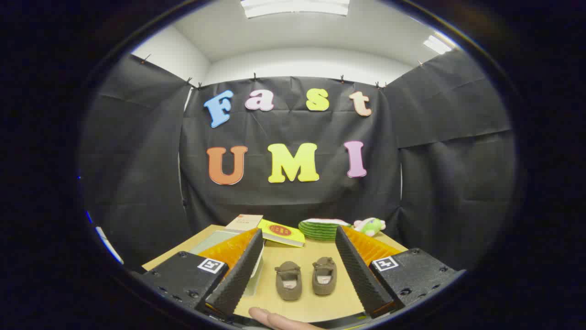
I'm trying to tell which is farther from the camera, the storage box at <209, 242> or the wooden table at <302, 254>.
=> The wooden table.
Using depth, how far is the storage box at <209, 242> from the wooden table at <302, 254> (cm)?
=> 43.0 cm.
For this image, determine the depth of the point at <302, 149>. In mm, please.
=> 1102 mm.
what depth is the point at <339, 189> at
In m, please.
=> 1.064 m.
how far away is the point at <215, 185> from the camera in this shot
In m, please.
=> 1.004 m.
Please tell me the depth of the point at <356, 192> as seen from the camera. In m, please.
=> 1.073 m.
